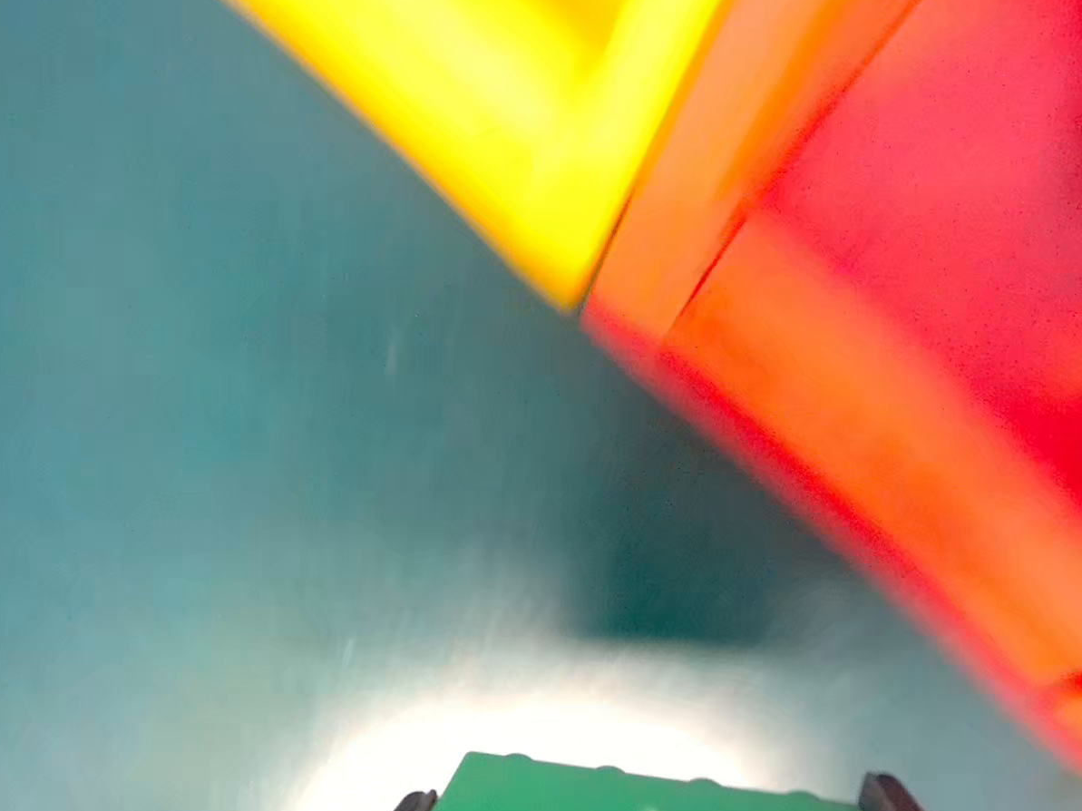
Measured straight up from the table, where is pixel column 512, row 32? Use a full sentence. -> Relative to the table, the height of pixel column 512, row 32 is 43 millimetres.
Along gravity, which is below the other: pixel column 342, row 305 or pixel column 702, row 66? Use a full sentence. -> Of pixel column 342, row 305 and pixel column 702, row 66, pixel column 342, row 305 is lower.
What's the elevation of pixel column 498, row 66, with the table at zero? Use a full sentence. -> Relative to the table, the height of pixel column 498, row 66 is 42 millimetres.
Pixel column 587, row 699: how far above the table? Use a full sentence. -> Relative to the table, the height of pixel column 587, row 699 is 0 millimetres.
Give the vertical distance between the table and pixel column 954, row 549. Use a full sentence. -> Pixel column 954, row 549 is 37 millimetres above the table.
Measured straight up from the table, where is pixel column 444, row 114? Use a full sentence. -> Measured up from the table, pixel column 444, row 114 is at 37 millimetres.
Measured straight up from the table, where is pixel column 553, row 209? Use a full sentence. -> Measured up from the table, pixel column 553, row 209 is at 39 millimetres.
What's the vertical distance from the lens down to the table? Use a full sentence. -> The lens's height over the table is 140 millimetres.
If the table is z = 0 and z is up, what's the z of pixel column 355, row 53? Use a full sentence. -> Relative to the table, the height of pixel column 355, row 53 is 34 millimetres.
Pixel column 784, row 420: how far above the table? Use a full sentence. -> Relative to the table, the height of pixel column 784, row 420 is 37 millimetres.
